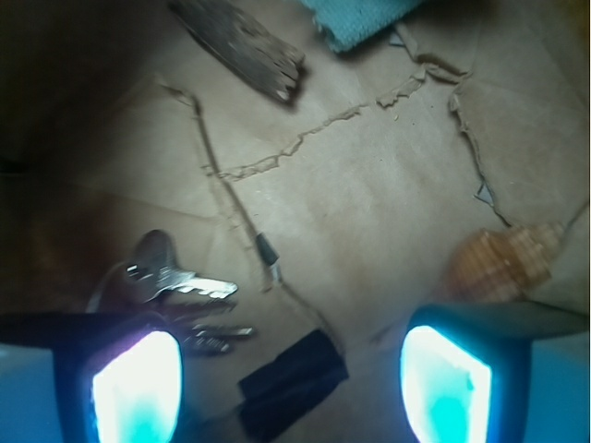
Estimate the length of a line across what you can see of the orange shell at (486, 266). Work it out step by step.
Physical size ≈ 3.8 cm
Endpoints: (447, 270), (554, 260)
Size in the image = √((554 - 447)² + (270 - 260)²) = 107 px
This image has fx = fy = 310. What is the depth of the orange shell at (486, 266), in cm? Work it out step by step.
Depth = focal length × physical size / size in the image = 310 × 3.8 / 107 = 11.0 cm
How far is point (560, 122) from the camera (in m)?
0.120
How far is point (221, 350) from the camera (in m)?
0.138
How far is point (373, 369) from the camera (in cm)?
13.0
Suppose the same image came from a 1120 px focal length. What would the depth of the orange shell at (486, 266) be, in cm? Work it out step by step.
Depth = focal length × physical size / size in the image = 1120 × 3.8 / 107 = 39.8 cm
